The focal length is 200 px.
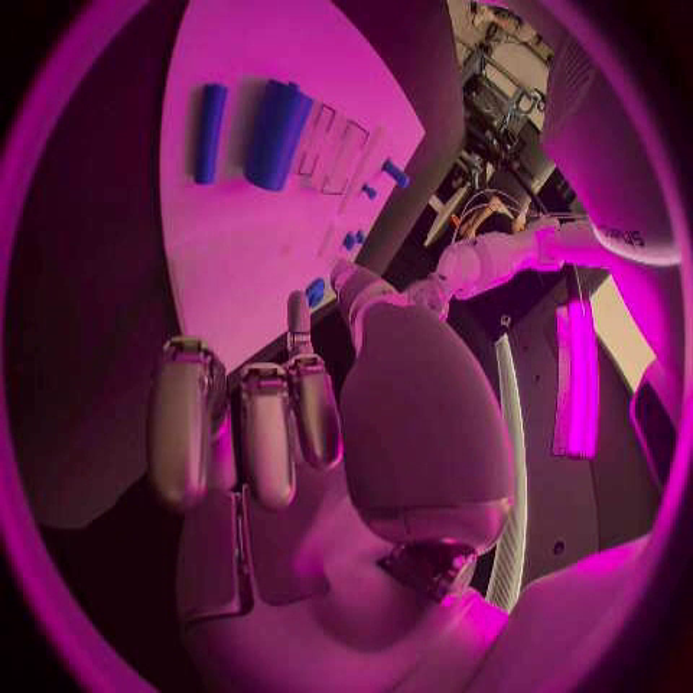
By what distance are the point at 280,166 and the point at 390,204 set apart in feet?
1.18

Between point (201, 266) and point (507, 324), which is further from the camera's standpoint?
point (507, 324)

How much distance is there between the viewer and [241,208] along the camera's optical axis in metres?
0.14

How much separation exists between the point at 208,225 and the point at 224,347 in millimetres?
163

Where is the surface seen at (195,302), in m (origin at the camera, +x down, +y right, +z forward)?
(-0.034, -0.146, 0.161)

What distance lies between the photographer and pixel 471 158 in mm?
911

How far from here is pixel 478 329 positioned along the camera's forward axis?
2.12 meters

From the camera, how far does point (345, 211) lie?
268 millimetres

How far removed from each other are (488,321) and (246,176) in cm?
290.9

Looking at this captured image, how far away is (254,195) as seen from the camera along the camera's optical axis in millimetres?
142

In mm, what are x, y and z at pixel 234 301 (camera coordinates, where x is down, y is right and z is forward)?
(-43, -129, 212)

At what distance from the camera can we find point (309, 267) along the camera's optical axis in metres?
0.31

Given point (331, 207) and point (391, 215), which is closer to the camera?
point (331, 207)

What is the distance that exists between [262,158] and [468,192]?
5.800ft

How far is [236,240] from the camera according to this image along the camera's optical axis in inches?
6.23

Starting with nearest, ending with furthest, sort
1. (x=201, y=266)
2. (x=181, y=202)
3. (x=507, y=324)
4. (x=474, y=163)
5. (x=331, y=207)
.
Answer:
(x=181, y=202) < (x=201, y=266) < (x=331, y=207) < (x=474, y=163) < (x=507, y=324)

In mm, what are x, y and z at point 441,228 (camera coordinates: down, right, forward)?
(-851, 901, 1522)

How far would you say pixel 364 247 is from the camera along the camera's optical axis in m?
0.45

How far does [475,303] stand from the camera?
216.0 centimetres

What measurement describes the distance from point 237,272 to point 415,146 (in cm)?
35.0

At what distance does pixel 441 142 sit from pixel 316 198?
0.40 metres

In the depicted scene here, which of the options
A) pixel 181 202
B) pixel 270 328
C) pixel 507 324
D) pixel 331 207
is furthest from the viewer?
pixel 507 324
